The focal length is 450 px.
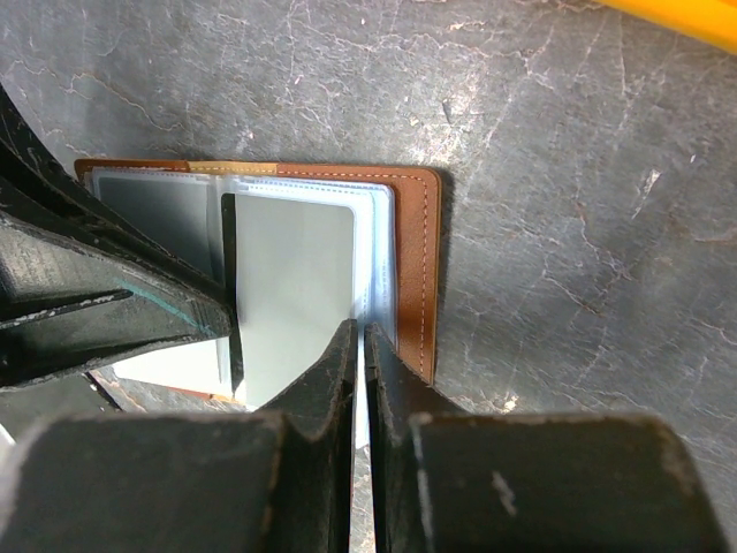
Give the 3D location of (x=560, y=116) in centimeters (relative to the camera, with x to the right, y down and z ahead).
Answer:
(5.1, -4.2, 11.7)

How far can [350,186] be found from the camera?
141 mm

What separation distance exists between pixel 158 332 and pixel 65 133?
12.6 cm

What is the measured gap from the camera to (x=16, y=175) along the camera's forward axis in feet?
0.480

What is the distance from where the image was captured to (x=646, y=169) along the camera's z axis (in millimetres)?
111

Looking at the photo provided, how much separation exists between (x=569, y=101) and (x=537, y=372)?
0.077 m

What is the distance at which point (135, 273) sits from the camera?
151mm

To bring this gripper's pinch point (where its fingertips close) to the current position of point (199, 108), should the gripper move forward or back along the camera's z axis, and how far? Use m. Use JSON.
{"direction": "forward", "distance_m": 0.023}

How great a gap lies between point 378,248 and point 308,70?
63 mm

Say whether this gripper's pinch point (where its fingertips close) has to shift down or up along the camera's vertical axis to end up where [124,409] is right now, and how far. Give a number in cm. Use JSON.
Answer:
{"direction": "down", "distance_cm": 5.6}

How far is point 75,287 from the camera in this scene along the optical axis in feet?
0.490

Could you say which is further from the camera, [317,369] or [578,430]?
[317,369]

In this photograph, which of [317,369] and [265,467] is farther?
[317,369]

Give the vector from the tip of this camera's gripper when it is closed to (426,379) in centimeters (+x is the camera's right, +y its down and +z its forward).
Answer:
(2.2, 1.7, 0.3)

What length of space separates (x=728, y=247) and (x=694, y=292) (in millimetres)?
13

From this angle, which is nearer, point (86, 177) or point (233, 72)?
point (233, 72)

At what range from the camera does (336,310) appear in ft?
0.512

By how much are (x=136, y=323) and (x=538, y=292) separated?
135mm

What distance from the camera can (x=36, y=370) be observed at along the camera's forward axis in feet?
0.507

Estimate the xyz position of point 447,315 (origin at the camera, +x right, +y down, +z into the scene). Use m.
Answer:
(0.026, 0.012, 0.146)

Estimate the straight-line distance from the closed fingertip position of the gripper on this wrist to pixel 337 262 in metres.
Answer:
0.024

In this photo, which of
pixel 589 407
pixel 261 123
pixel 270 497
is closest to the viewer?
pixel 270 497

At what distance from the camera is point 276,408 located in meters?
0.080

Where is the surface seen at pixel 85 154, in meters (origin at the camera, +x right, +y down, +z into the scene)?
(-0.133, -0.059, 0.212)

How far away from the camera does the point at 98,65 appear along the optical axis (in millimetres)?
193

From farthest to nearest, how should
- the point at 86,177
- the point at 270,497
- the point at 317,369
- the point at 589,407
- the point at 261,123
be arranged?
the point at 86,177 > the point at 261,123 > the point at 589,407 > the point at 317,369 > the point at 270,497

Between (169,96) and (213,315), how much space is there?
0.090 metres
